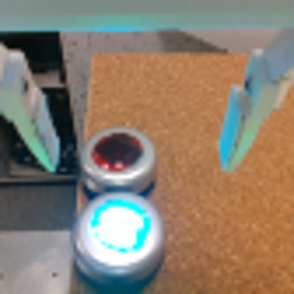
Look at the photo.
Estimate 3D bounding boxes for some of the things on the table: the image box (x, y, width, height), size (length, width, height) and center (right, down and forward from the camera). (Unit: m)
silver push button light: [74, 192, 90, 92], [0.063, 0.061, 0.042], [-0.020, 0.071, 0.276] m
silver button with red top: [80, 126, 78, 66], [0.062, 0.060, 0.041], [-0.023, 0.019, 0.323] m

